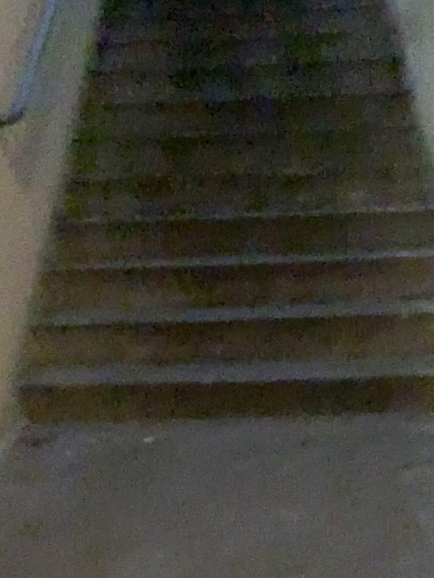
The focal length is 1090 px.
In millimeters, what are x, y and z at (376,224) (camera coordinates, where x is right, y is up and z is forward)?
(667, 269, 4609)

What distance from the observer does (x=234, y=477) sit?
3.00m

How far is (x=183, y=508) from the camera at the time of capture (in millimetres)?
2774

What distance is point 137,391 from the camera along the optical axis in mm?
3750

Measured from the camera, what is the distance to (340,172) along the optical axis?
497 centimetres

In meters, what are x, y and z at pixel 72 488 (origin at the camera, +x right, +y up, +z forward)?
(-0.40, -0.55, 2.98)

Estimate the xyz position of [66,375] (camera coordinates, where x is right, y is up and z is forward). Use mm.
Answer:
(-525, -305, 3808)

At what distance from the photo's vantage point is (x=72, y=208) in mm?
4751

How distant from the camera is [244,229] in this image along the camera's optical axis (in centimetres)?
462

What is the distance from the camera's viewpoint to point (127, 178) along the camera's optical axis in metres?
4.96

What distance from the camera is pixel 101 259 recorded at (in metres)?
4.44

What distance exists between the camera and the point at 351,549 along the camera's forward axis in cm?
243
